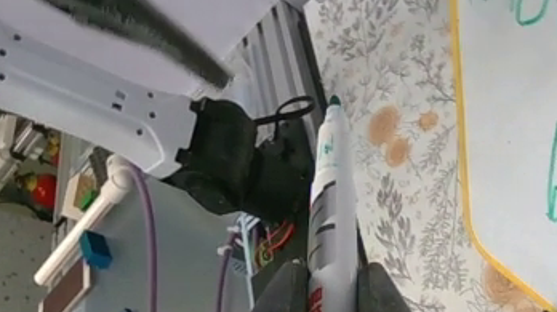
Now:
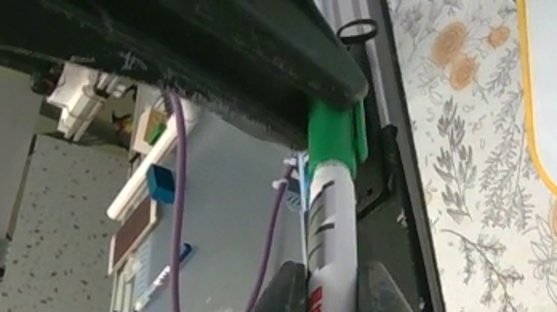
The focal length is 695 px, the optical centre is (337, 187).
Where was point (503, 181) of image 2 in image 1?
[439, 248]
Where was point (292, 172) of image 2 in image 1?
[235, 238]
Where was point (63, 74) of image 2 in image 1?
out of view
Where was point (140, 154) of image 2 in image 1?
[67, 219]
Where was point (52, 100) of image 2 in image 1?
out of view
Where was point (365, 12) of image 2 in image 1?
[301, 89]
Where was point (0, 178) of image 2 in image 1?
out of view
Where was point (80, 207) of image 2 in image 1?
out of view
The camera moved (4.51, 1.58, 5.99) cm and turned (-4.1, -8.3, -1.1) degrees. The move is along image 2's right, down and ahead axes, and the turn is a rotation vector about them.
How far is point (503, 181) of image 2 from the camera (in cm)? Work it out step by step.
Same point in image 1: (439, 248)
Lens distortion: small
Corrected for the turn = (439, 248) rotated by (4.1, 8.3, 1.1) degrees = (543, 202)
Disparity in x = 543 - 503 = 40 px
Pixels from centre = 543 - 337 = 206 px
Depth = (focal length * move right - pixels from centre * move ahead) / disparity = (695 * 4.51 - 206 * 5.99) / 40 = (3134.45 - 1233.94) / 40 = 1900.51 / 40 = 47.5 cm
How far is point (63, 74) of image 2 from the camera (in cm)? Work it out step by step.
Same point in image 1: out of view, so can't triangulate
Estimated depth ~ 147.8 cm
